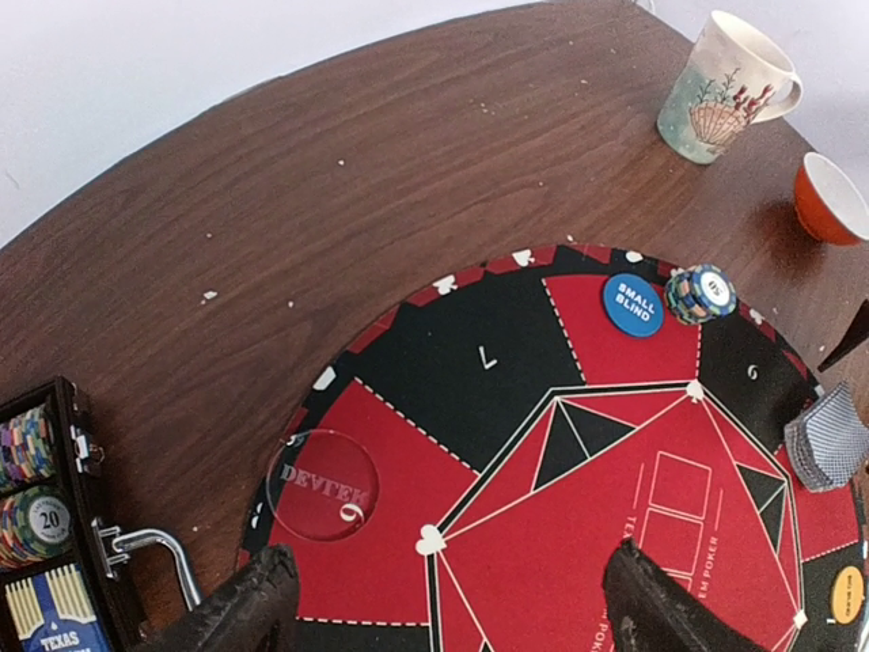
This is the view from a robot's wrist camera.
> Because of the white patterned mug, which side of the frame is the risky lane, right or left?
Right.
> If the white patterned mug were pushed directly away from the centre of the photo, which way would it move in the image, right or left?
Right.
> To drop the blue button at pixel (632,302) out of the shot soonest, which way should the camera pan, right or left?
Left.
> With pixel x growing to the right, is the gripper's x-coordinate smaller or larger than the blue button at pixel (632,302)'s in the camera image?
Smaller.
